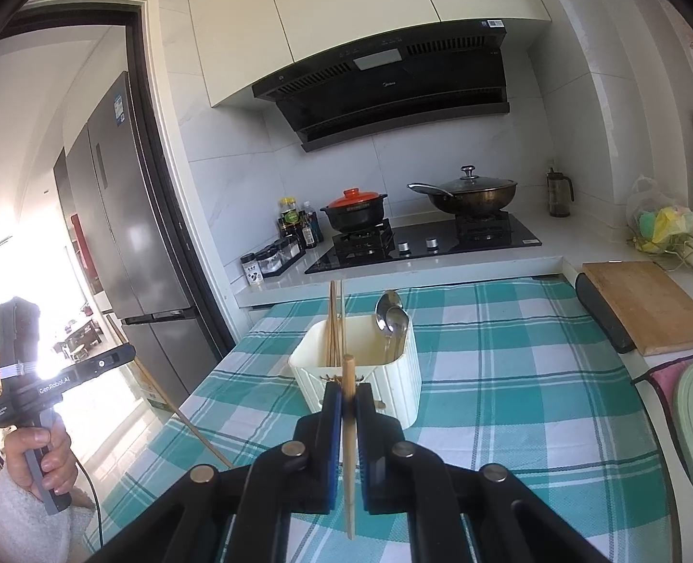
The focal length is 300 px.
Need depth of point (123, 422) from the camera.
It's roughly 2.139 meters from the lens.
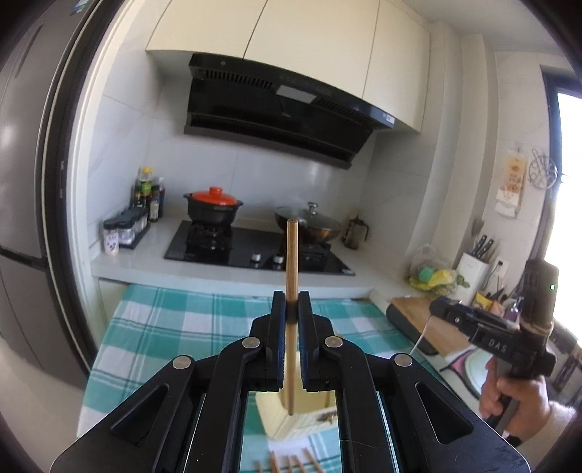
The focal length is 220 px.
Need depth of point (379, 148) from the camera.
It's roughly 1.203 meters from the lens.
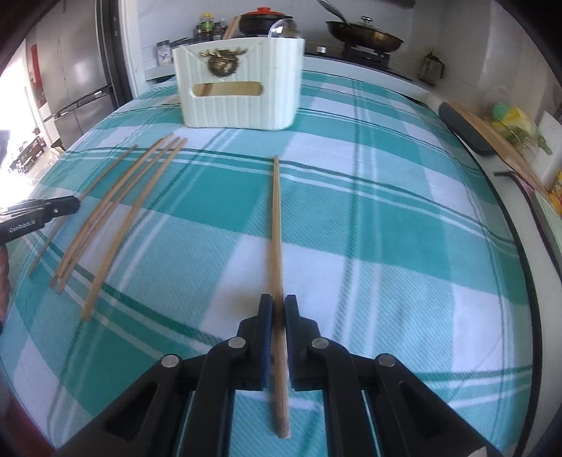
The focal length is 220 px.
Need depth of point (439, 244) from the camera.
It's roughly 0.158 meters from the lens.
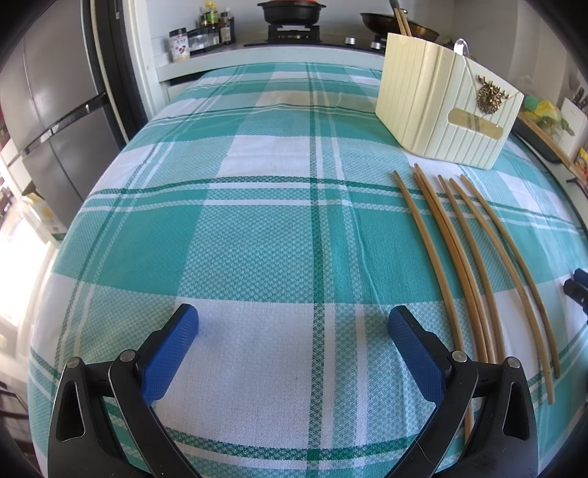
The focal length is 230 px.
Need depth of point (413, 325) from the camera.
It's roughly 0.084 meters from the lens.
